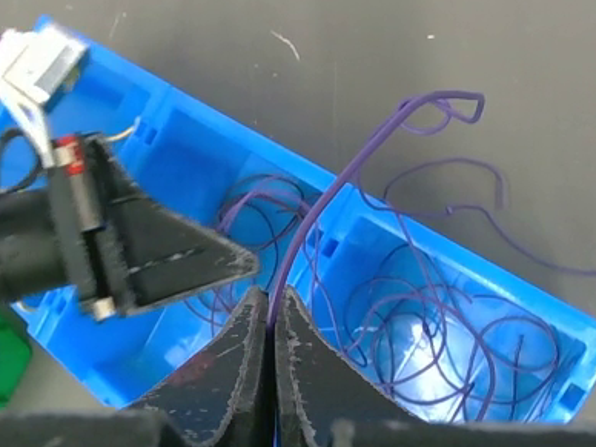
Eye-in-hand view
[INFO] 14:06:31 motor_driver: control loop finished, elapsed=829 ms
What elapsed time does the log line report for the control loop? 829 ms
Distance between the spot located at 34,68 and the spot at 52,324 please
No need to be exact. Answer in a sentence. The distance separating the spot located at 34,68 and the spot at 52,324 is roughly 8 inches.
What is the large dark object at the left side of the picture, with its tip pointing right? Another robot arm's gripper
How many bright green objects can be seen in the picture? One
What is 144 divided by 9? 16
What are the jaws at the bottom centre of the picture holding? A purple cable
